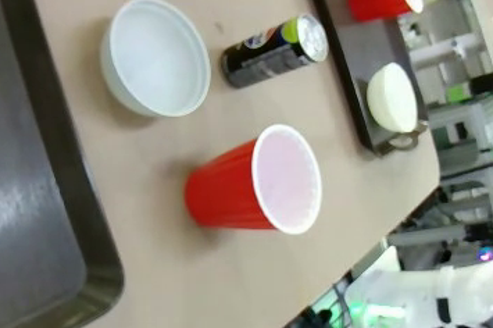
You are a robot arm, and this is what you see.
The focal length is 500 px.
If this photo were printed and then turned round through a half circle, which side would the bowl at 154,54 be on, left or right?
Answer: right
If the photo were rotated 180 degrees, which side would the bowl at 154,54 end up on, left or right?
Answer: right
